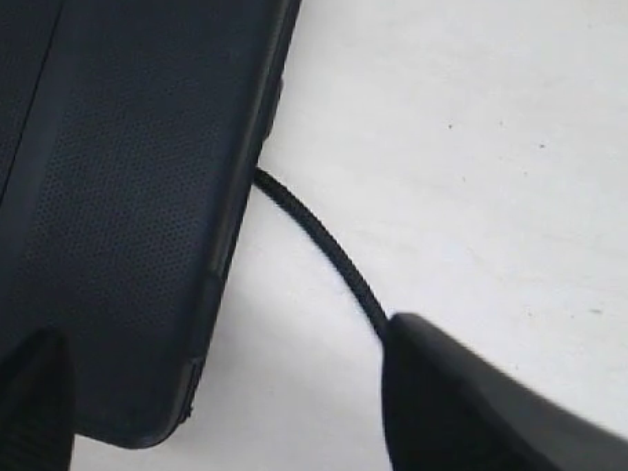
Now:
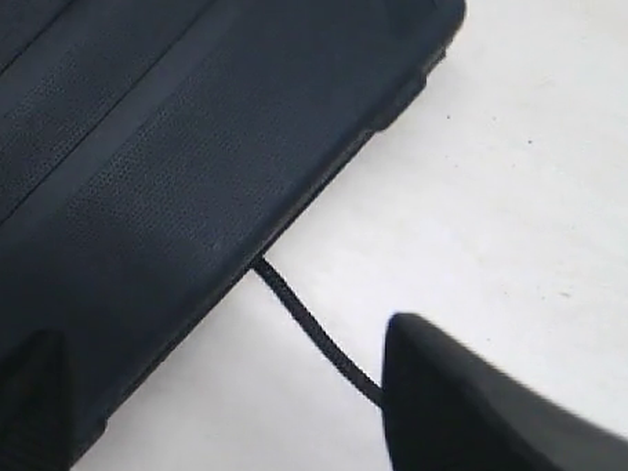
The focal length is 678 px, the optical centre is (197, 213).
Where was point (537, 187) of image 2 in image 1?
[555, 193]
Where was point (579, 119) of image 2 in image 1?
[594, 115]
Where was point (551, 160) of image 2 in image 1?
[567, 163]
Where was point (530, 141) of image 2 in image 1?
[543, 144]
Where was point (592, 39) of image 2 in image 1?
[602, 26]
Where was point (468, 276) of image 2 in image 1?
[487, 298]
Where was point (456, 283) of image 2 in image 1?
[474, 306]
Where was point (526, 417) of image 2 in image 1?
on the gripper
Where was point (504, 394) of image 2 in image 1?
on the gripper
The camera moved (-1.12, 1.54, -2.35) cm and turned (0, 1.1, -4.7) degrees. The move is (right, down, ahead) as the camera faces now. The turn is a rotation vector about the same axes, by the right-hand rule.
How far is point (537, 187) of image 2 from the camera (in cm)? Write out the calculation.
Match in image 1: (555, 193)
Lens distortion: small
Without the rotation = (555, 193) rotated by (0, -1.1, 4.7) degrees = (539, 222)
Shift in y = 222 - 187 = 35 px
Pixels from centre = 222 - 213 = 9 px
Depth = (focal length * move down - pixels from centre * move ahead) / shift = (678 * 1.54 - 9 * (-2.35)) / 35 = (1044.12 - (-21.15)) / 35 = 1065.27 / 35 = 30.4 cm
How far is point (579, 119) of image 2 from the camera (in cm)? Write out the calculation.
Match in image 1: (594, 115)
Lens distortion: small
Without the rotation = (594, 115) rotated by (0, -1.1, 4.7) degrees = (583, 148)
Shift in y = 148 - 119 = 29 px
Pixels from centre = 148 - 213 = -65 px
Depth = (focal length * move down - pixels from centre * move ahead) / shift = (678 * 1.54 - (-65) * (-2.35)) / 29 = (1044.12 - 152.75) / 29 = 891.37 / 29 = 30.7 cm
